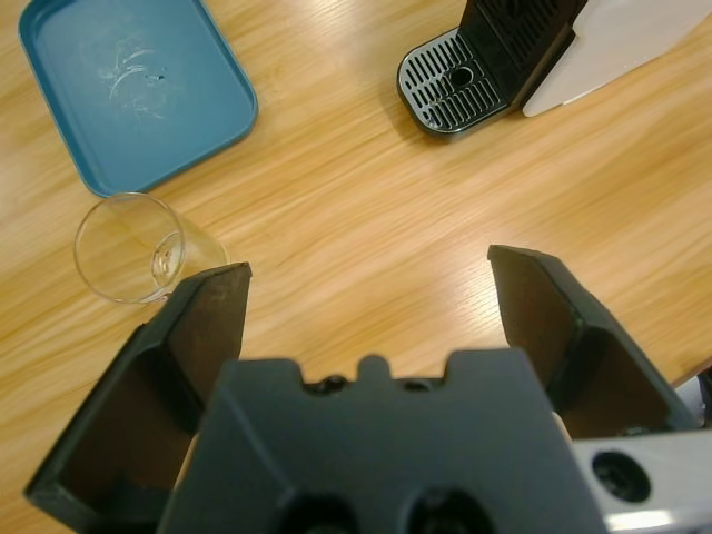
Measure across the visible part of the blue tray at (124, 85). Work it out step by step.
True span: about 17.1 cm
Edge pixels: (51, 113), (219, 34)
Span in pixels = sqrt((219 - 51)^2 + (113 - 34)^2) = 186 px
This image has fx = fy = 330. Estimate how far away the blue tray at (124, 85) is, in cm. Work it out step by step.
Distance = focal length * true span / span in pixels = 330 * 17.1 / 186 = 30.3 cm
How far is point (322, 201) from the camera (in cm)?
29.7
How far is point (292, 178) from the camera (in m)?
0.298
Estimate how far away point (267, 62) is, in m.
0.306
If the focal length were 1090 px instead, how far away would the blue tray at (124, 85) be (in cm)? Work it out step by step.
Distance = focal length * true span / span in pixels = 1090 * 17.1 / 186 = 100.2 cm
